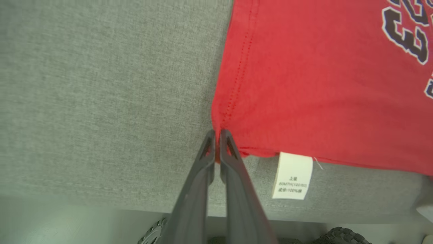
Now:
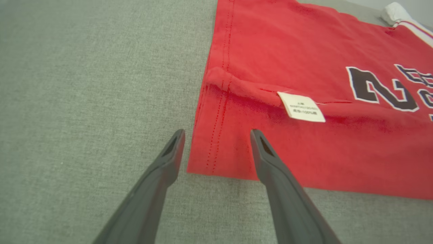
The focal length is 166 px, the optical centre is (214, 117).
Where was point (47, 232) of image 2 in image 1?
[85, 31]
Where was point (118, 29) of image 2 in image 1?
out of view
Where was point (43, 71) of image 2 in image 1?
out of view
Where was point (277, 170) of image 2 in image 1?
on the gripper
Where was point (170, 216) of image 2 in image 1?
[213, 40]
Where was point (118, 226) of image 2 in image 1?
on the gripper
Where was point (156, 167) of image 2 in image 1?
on the gripper
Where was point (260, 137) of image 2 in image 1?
on the gripper
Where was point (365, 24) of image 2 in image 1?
out of view
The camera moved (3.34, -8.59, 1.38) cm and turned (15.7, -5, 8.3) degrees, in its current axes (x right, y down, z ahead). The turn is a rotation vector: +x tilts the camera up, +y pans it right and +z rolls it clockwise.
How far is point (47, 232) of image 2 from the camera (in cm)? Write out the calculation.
Same point in image 1: (85, 31)
Lens distortion: too large to triangulate
Depth ≈ 9.8 cm
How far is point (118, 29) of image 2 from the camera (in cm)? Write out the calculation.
Same point in image 1: out of view, so can't triangulate
Depth ≈ 16.5 cm
